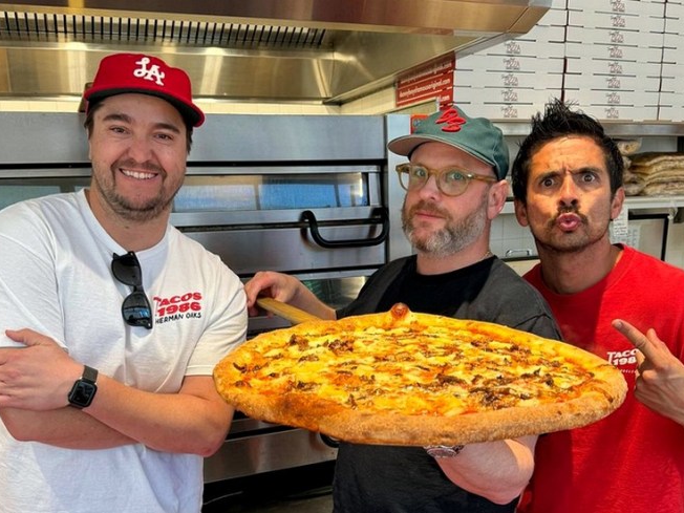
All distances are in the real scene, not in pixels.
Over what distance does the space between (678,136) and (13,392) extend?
12.7 ft

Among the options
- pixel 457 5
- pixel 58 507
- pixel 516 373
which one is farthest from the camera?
pixel 457 5

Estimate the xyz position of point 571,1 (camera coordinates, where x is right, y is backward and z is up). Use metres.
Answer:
(1.10, -2.64, 1.22)

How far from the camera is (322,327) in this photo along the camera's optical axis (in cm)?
135

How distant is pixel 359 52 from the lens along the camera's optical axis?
8.48 ft

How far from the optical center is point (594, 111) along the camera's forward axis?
9.16 feet

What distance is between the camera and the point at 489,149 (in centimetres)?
141

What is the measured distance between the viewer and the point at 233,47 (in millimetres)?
2669

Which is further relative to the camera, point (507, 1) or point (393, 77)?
point (393, 77)

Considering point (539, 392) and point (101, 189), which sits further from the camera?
point (101, 189)

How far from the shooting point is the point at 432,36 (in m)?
1.99

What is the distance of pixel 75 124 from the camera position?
1718 millimetres

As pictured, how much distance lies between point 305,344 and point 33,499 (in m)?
0.70

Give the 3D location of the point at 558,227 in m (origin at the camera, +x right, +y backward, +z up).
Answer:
(0.55, -1.40, 0.07)

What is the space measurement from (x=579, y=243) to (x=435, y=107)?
103 centimetres

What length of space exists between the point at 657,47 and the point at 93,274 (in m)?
2.94

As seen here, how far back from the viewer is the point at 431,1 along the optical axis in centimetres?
174

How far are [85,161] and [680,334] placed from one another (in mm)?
1749

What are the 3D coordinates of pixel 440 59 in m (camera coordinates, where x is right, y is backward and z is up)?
(0.40, -2.27, 0.81)

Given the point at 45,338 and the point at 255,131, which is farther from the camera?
the point at 255,131

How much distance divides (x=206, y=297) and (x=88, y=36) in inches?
64.4

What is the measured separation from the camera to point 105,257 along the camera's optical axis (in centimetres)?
137

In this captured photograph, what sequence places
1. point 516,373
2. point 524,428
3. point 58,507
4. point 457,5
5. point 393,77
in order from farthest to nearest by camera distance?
point 393,77 > point 457,5 > point 58,507 > point 516,373 > point 524,428
